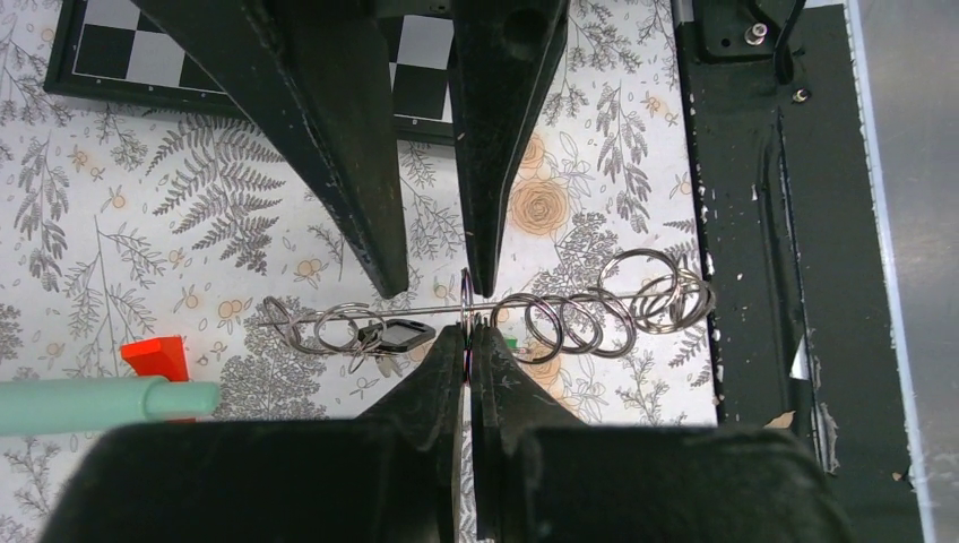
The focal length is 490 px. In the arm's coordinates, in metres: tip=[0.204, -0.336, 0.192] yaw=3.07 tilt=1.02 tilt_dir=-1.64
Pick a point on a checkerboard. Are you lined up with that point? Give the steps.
Checkerboard: pixel (131, 67)
Spot straight below the gripper: (479, 343)
Error right in the image ≈ -0.234 m
Error up in the image ≈ 0.182 m
Image right, in the arm's axes = (cos(yaw), sin(yaw)) = (cos(3.07), sin(3.07)) = (-0.997, 0.072)
Image up, in the arm's axes = (-sin(yaw), cos(yaw)) = (-0.072, -0.997)
Move = error right × image right + error up × image up = -0.234 × (-0.997, 0.072) + 0.182 × (-0.072, -0.997) = (0.220, -0.198) m
New position = tip + move = (0.204, -0.336) + (0.220, -0.198) = (0.424, -0.534) m
Length of the move = √(0.220² + (-0.198)²) = 0.296 m
Lined up (within 0.02 m)? 0.296 ≥ 0.02, so no
